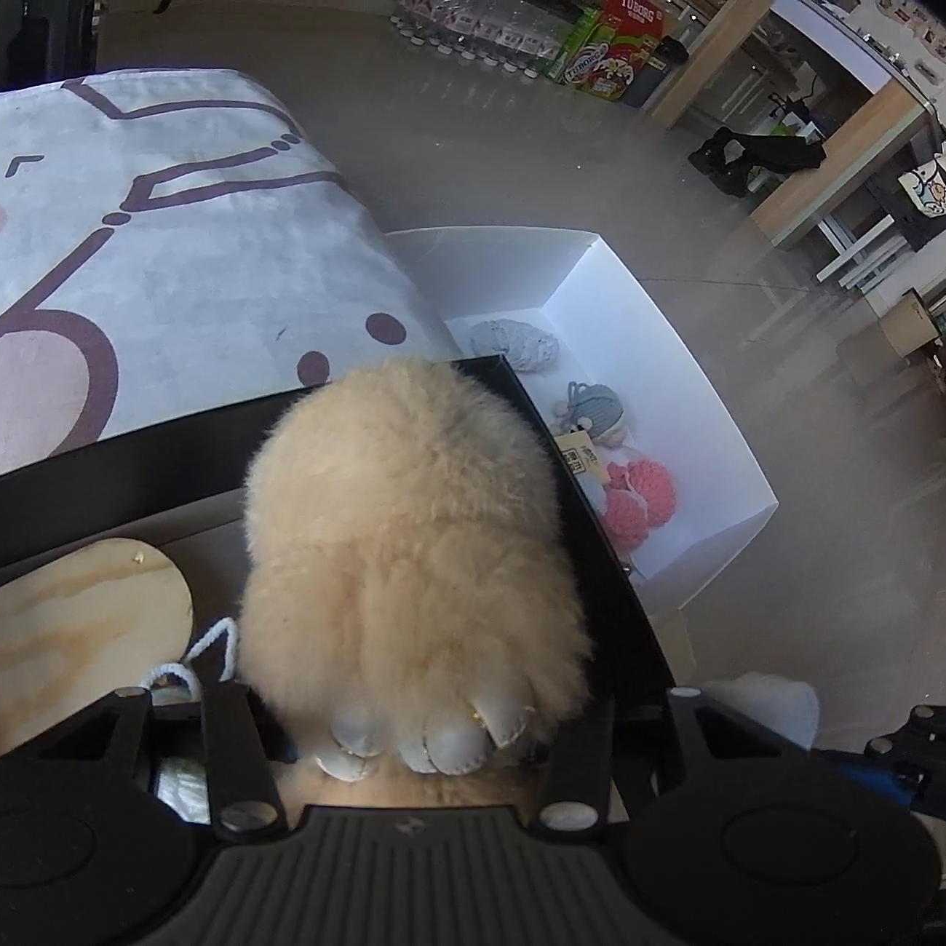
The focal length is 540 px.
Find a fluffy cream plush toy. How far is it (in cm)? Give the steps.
Position in the image: (410, 530)
Edges: (243, 592), (575, 585)
Span in pixels = sqrt((575 - 243)^2 + (592 - 585)^2) = 332 px
Physical span ≈ 6.7 cm
Distance from the camera = focal length * physical span / span in pixels = 540 * 6.7 / 332 = 10.9 cm
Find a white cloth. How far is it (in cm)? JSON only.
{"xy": [82, 255], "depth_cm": 19.2}
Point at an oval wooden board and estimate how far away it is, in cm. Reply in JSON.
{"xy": [45, 641], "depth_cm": 12.0}
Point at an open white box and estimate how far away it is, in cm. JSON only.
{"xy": [664, 379], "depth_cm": 45.6}
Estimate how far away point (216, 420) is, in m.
0.12
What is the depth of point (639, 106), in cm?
120.2
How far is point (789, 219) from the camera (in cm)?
105.0
